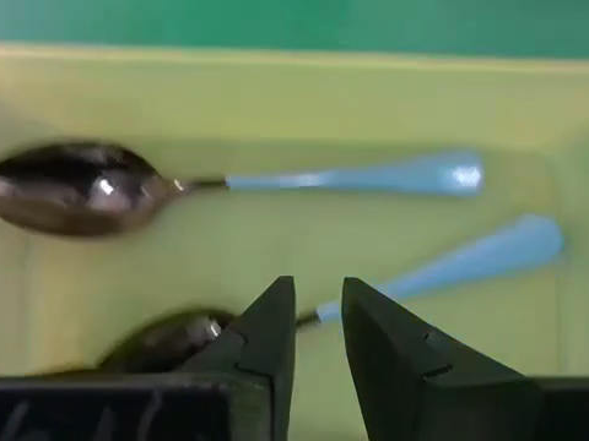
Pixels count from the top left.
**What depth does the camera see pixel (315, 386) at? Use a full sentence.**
Pixel (315, 386) appears at a camera distance of 16.4 centimeters.

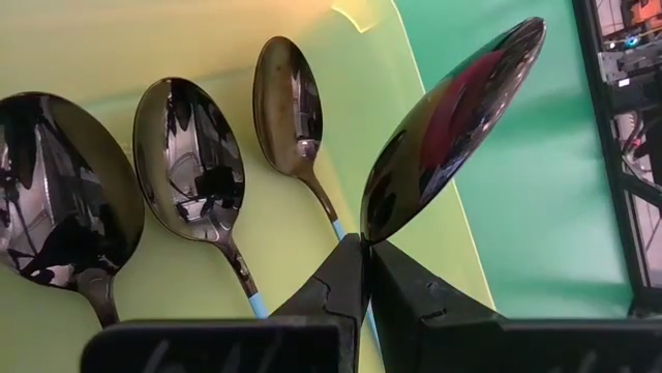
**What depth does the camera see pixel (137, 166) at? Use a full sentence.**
Pixel (137, 166) appears at a camera distance of 11.4 centimeters.

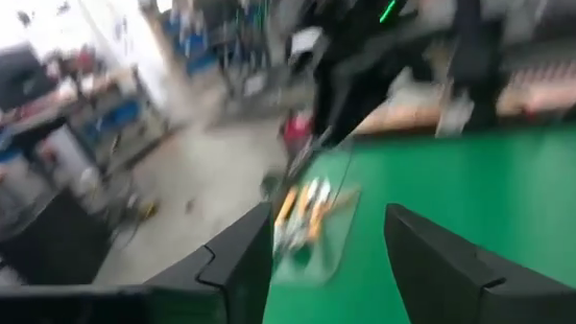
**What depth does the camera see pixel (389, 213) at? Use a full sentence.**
Pixel (389, 213) appears at a camera distance of 10.2 centimeters.

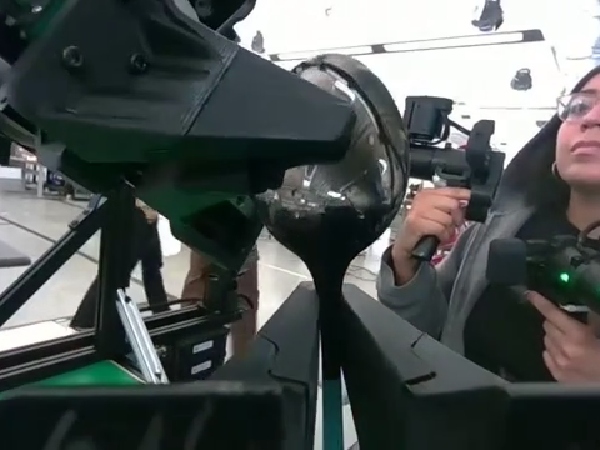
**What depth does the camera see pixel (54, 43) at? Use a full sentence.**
Pixel (54, 43) appears at a camera distance of 9.5 centimeters.

